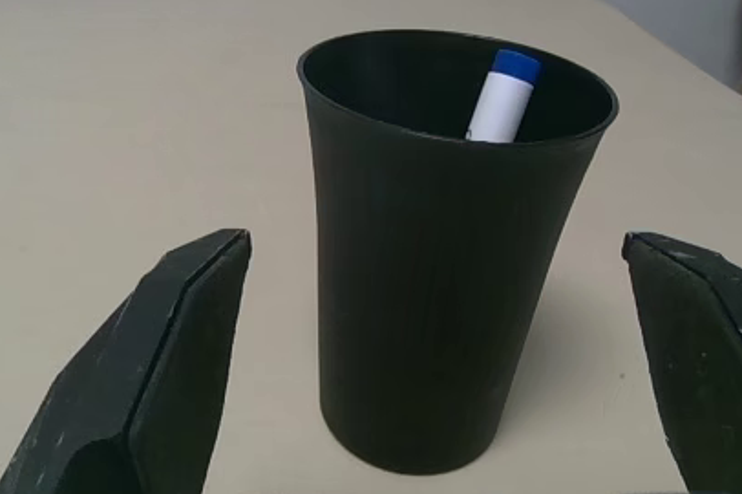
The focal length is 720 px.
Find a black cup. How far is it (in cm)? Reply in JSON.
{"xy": [450, 244], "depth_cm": 16.9}
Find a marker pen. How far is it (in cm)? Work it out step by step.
Position in the image: (503, 94)
Endpoints: (480, 91), (525, 107)
Size in the image = √((525 - 480)² + (107 - 91)²) = 48 px
Actual size ≈ 1.4 cm
Distance from the camera = focal length · actual size / size in the image = 720 · 1.4 / 48 = 21.0 cm
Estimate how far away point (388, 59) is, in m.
0.220
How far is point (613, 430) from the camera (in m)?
0.237
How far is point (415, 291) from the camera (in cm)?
17.9
